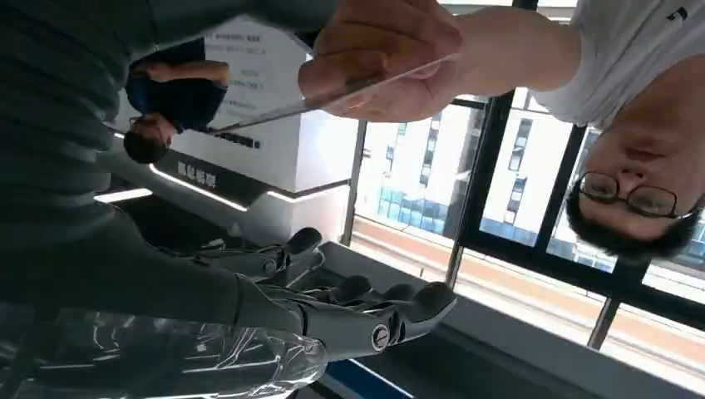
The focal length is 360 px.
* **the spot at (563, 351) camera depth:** 280 centimetres
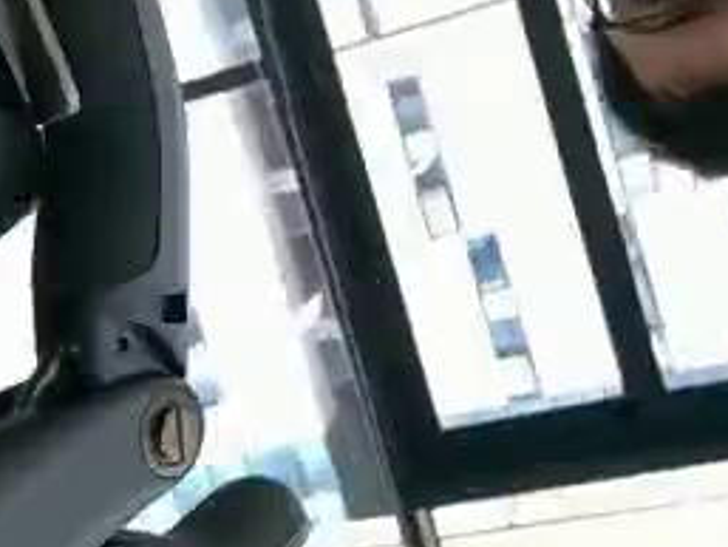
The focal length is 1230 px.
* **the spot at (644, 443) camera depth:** 361 centimetres
